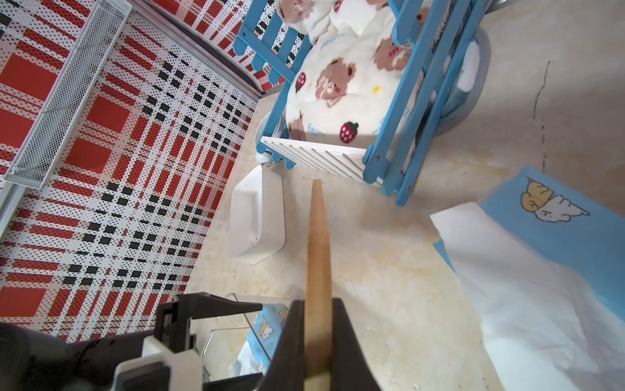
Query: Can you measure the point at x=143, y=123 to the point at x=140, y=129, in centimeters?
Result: Going straight from the point at x=143, y=123 to the point at x=140, y=129 covers 1.8 cm.
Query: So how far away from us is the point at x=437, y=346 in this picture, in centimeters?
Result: In this image, the depth of the point at x=437, y=346 is roughly 22.9 cm.
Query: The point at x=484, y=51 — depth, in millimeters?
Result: The point at x=484, y=51 is at a depth of 291 mm.
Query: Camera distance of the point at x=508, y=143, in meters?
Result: From the viewpoint of this photo, the point at x=508, y=143 is 0.244 m away.
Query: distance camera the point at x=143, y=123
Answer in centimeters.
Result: The point at x=143, y=123 sits 64.8 cm from the camera.
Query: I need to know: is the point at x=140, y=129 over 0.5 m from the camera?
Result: Yes
